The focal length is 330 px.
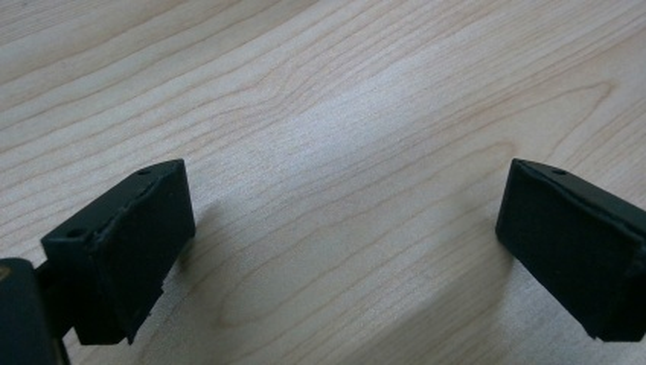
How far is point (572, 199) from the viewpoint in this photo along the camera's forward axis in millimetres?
67

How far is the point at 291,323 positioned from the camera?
0.090 metres

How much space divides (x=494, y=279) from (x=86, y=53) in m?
0.164

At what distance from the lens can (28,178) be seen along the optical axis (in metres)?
0.107

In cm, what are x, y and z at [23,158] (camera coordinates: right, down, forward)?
(-10.0, -0.8, 10.9)

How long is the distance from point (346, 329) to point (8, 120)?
0.439 ft

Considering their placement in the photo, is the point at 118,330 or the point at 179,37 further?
the point at 179,37

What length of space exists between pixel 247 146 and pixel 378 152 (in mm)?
44

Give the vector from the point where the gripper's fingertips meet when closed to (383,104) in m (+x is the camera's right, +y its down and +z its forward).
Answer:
(0.012, -0.030, 0.007)

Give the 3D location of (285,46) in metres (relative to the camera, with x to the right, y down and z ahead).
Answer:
(-0.015, -0.053, 0.129)

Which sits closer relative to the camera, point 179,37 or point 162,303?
point 162,303

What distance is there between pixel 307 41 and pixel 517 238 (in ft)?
0.329

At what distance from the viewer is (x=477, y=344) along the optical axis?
8.8 cm

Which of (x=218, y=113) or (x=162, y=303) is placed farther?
(x=218, y=113)

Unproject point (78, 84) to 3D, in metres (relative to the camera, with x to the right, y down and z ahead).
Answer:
(-0.090, -0.036, 0.121)

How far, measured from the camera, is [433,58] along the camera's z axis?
0.416 feet

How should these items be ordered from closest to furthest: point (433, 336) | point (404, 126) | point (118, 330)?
point (118, 330) → point (433, 336) → point (404, 126)

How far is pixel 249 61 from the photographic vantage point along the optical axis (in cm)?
12.6

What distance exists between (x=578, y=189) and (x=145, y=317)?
0.094 metres

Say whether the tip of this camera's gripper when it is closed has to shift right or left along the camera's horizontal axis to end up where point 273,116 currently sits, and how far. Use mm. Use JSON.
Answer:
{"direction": "left", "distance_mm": 27}

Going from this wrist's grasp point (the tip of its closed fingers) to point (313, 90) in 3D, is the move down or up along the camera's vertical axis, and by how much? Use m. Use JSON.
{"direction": "up", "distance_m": 0.036}

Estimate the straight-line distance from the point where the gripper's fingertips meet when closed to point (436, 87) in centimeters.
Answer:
5.0

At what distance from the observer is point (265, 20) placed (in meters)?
0.134

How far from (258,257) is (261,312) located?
1.5 centimetres

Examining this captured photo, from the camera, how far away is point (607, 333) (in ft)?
0.205

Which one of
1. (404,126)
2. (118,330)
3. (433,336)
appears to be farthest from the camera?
(404,126)

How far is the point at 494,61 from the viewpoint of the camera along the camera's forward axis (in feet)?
0.416
